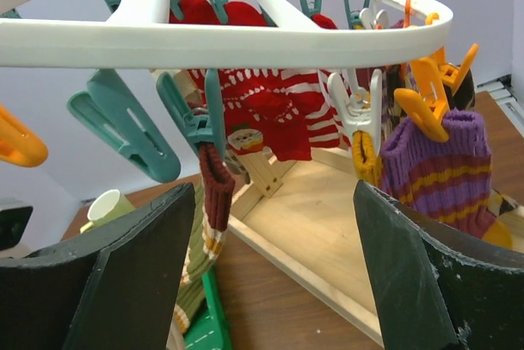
Which image direction, left or right, takes a centred tool toward the orange clip located at (15, 143)? left
Is the pixel column number of the teal clip located at (107, 109) higher than that of the image's centre column? no
After giving the photo a quarter turn to the left, is the gripper below or above the orange clip located at (15, 143)? above
